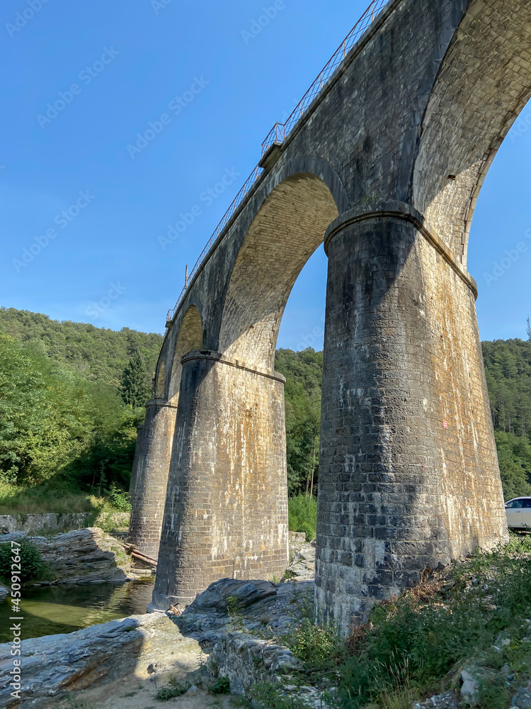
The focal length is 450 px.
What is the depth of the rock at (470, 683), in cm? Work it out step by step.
Endpoints: (468, 672), (467, 701)
Real span ≈ 19.8 cm
Span in the image = √((468 - 467)² + (701 - 672)²) = 29 px
Depth = focal length × real span / span in the image = 450 × 19.8 / 29 = 307.2 cm
